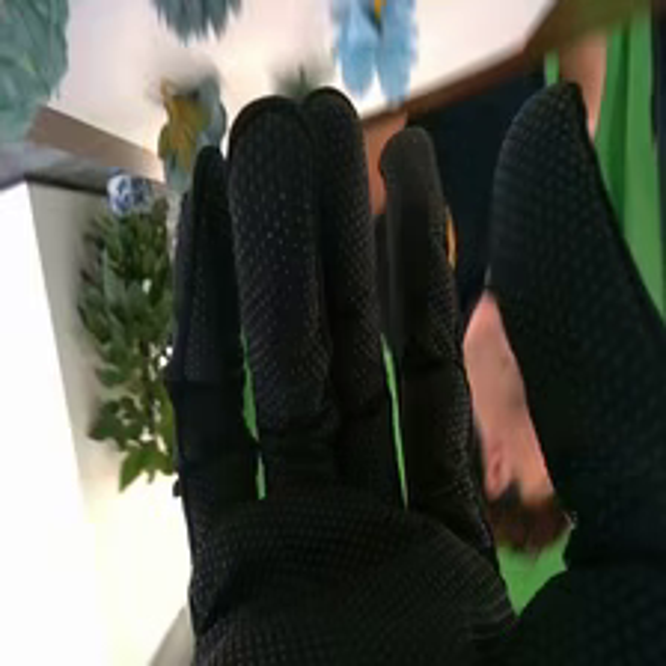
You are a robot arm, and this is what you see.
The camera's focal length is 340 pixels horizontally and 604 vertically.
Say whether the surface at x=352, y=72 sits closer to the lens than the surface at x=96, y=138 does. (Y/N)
Y
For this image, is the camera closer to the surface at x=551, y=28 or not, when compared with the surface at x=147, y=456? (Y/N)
Y
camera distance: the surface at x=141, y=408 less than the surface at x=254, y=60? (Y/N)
N
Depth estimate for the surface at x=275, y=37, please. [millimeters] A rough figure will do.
182 mm
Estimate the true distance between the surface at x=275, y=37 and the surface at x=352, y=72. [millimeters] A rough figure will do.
44 mm
